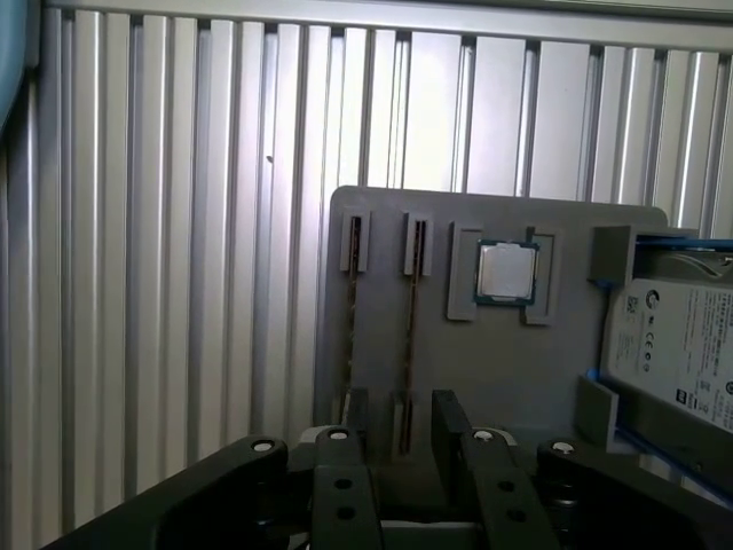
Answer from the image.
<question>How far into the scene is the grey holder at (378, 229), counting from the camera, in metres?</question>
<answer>Estimated at 0.269m.</answer>
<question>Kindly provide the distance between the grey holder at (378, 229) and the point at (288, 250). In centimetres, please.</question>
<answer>Approximately 5.7cm.</answer>
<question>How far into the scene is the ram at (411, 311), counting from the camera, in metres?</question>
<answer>About 0.273m from the camera.</answer>
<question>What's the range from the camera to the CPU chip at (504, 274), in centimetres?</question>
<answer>26.3cm, roughly.</answer>
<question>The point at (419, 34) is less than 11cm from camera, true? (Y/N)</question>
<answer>N.</answer>
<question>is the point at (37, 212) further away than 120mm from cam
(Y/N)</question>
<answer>Y.</answer>
